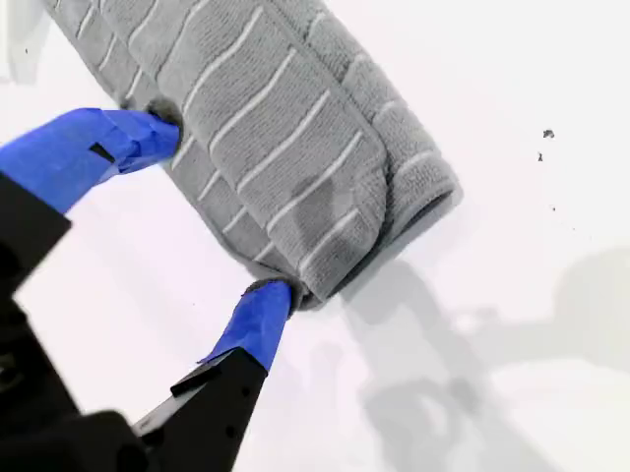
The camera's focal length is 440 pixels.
> Which has the larger distance to the camera, the spot at (495, 49) or the spot at (213, 172)?
spot at (213, 172)
> Report the depth value at the spot at (346, 115). (in mm) Number only.
187
> Distance of the spot at (400, 399) from camera < 100 mm? Return a boolean.
false
> Estimate the distance that separates the spot at (335, 281) and the spot at (98, 397). (in mm) Number only.
270
> is the spot at (98, 397) nearer to camera compared to the spot at (335, 281)
Return a boolean.
false
> I need the actual distance from the spot at (495, 49) to the spot at (346, 115), not the on-screen one. (in mm) Number only.
62
> depth from camera for the spot at (329, 147)
(in mm) Number only.
193
> Tell me the distance between the spot at (400, 399) and the spot at (329, 147). (in mm) Number only.
131
